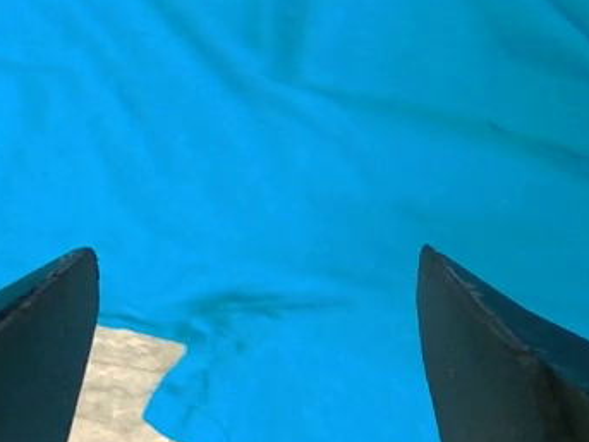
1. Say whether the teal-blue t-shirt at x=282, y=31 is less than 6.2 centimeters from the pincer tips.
No.
